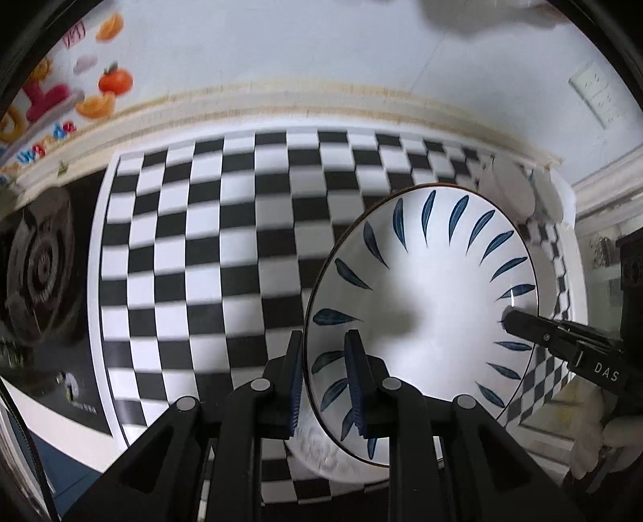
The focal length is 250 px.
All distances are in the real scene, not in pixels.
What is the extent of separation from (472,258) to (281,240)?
0.204m

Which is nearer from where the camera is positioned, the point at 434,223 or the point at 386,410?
the point at 386,410

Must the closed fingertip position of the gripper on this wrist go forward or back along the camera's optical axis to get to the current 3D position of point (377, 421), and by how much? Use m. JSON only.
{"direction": "back", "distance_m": 0.065}

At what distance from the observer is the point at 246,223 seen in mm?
279

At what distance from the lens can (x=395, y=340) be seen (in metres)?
0.149

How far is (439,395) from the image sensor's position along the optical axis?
0.482 feet

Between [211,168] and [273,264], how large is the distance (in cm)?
16.1

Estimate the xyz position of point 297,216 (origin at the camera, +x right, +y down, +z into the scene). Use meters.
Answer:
(-0.030, -0.066, 0.291)

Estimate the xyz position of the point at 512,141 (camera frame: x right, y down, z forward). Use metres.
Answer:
(0.437, -0.296, 0.380)

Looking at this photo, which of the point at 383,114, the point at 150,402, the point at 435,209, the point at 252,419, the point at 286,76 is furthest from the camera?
the point at 383,114

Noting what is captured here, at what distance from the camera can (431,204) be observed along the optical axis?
135 mm

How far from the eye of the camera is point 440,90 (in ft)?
0.950

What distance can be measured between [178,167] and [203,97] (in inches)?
4.47

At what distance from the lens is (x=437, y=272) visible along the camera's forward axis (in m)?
0.150

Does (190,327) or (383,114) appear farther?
(383,114)

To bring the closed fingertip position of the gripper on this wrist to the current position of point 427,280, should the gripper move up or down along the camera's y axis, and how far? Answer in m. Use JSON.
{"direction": "up", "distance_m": 0.029}

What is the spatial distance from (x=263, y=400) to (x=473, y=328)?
15.6 cm

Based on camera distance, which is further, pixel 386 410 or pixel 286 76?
pixel 286 76

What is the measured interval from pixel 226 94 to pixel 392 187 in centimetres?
27.9

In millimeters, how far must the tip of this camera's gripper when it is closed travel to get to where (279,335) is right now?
144

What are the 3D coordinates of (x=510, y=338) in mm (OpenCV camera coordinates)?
(145, 52, 144)

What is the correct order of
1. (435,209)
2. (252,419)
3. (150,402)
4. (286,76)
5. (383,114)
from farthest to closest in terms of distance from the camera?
(383,114) > (286,76) > (150,402) > (435,209) > (252,419)

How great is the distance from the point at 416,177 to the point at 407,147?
0.185ft

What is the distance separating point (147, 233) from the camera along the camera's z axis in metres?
0.255

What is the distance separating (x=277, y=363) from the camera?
3.73 inches

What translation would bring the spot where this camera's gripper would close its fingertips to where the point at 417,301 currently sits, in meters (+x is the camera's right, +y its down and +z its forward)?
(0.062, -0.015, 0.021)

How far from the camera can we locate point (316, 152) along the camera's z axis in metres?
0.313
